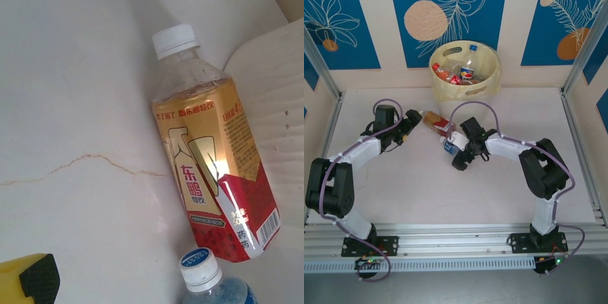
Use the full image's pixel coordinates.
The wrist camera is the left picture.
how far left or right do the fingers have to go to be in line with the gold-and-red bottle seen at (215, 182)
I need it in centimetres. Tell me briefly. 1.1 cm right or so.
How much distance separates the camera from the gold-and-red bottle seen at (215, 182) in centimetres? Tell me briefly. 20.5 cm, roughly.
